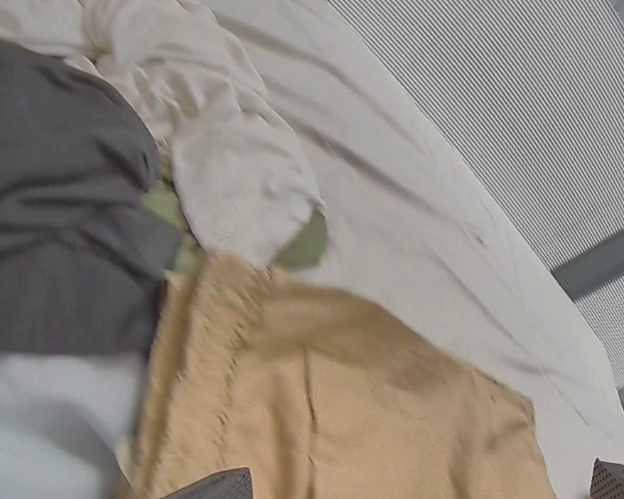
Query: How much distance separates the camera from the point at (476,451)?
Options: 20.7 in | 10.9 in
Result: 10.9 in
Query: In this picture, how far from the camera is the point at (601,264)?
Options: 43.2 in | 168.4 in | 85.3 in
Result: 43.2 in
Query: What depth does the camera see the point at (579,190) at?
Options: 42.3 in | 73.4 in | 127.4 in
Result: 42.3 in
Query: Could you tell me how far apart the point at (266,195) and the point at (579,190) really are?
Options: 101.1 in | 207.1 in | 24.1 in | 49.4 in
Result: 49.4 in
